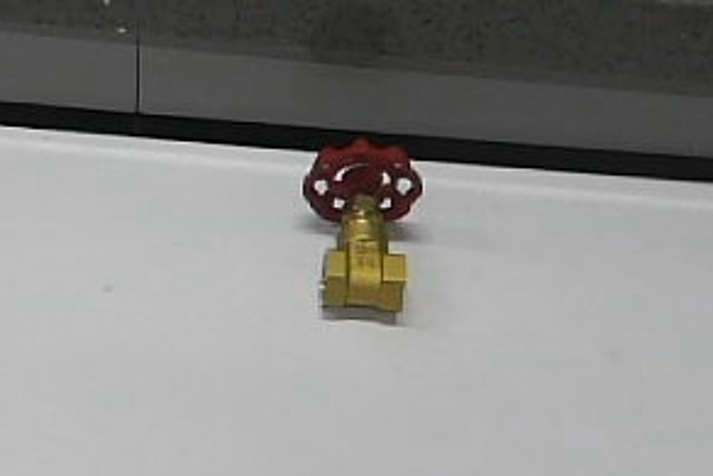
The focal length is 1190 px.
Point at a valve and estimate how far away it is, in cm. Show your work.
Position in the image: (362, 184)
Edge pixels: (352, 306), (366, 143)
Apparent size = √((366 − 352)² + (306 − 143)²) = 164 px
Real size ≈ 7.2 cm
Distance = focal length × real size / apparent size = 1190 × 7.2 / 164 = 52.2 cm
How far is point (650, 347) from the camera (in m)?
0.504
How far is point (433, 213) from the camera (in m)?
0.565
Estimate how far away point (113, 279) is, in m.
0.512
